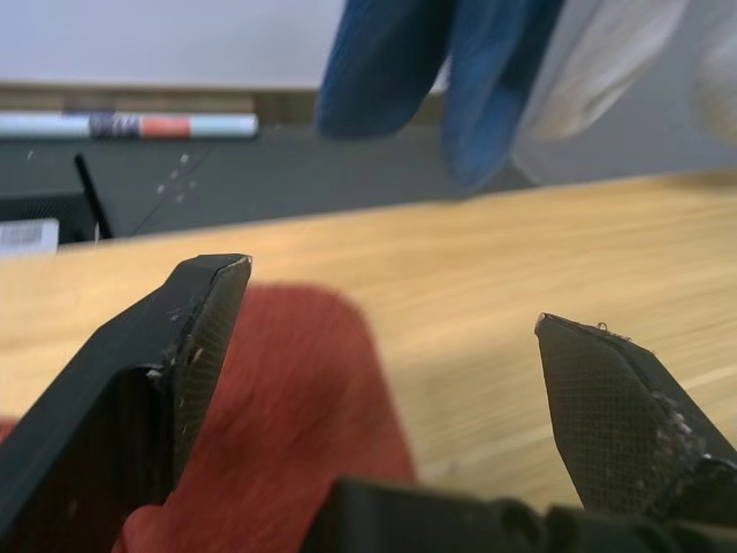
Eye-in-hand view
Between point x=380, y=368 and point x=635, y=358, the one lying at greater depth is point x=380, y=368.
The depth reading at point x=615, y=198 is 9.1 inches.
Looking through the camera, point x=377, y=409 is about 6.0 inches away.
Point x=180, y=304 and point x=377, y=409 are 3.9 inches apart.
